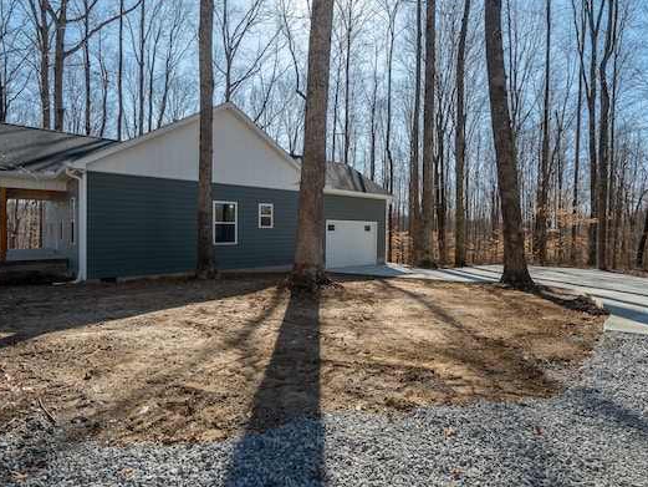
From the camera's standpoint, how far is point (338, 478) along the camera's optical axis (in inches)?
79.4

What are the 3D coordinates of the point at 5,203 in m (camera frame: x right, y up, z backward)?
(-7.95, 1.00, -10.10)

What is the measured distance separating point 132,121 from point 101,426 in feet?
75.0

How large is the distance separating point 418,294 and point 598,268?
10.5m

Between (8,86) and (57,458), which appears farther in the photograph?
(8,86)

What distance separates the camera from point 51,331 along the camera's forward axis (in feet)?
15.3

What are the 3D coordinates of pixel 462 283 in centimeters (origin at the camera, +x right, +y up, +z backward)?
(322, -93, -948)

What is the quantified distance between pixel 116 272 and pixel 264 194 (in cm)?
449

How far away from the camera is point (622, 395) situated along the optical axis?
3.07 meters

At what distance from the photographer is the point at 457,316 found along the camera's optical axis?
582 cm

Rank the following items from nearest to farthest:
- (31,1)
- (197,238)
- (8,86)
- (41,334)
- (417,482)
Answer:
(417,482)
(41,334)
(197,238)
(31,1)
(8,86)

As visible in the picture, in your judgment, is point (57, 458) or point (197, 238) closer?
point (57, 458)

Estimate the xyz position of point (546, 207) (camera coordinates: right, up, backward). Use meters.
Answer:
(9.37, 1.53, -17.01)

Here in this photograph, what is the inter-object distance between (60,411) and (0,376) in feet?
3.30

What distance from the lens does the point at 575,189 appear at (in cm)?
2028

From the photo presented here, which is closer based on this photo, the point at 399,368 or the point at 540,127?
the point at 399,368

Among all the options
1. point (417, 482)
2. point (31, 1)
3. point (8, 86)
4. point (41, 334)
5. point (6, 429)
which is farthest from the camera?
point (8, 86)

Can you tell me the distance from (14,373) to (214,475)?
2.36 meters

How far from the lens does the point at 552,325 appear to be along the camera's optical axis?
537cm

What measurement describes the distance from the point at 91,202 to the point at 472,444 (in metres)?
9.06

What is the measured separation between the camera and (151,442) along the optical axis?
7.64 ft

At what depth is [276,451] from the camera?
88.7 inches

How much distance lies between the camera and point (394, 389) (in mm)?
3136
